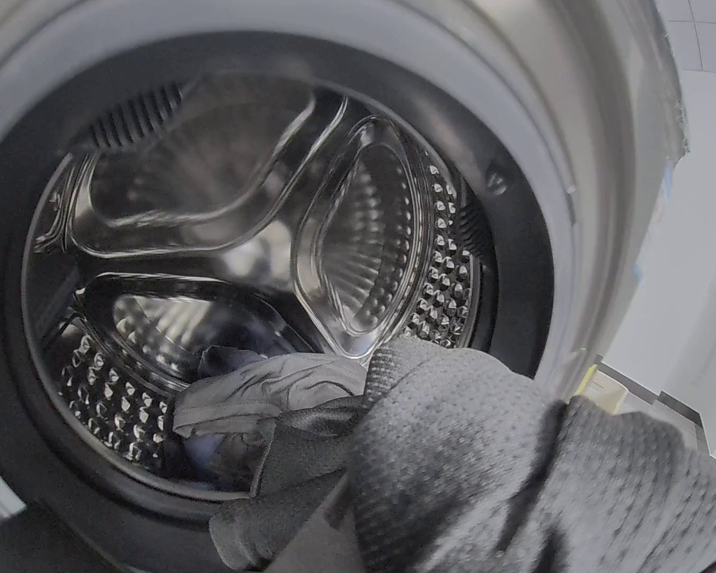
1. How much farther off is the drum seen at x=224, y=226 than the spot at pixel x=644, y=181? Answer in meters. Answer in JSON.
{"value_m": 0.187}
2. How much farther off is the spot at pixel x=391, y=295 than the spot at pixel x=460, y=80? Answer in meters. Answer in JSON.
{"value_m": 0.405}
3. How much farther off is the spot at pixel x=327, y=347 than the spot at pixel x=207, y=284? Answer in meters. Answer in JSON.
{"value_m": 0.102}
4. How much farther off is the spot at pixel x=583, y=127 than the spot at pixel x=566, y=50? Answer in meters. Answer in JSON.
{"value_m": 0.021}
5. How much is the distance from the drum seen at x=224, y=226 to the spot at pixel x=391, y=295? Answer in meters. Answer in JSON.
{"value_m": 0.277}
